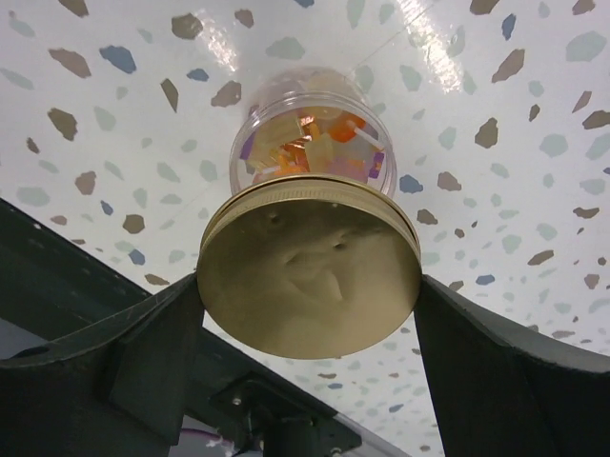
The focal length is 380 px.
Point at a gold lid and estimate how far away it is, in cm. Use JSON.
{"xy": [310, 267], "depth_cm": 12.9}
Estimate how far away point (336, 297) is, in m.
0.137
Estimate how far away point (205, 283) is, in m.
0.132
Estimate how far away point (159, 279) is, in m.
0.302
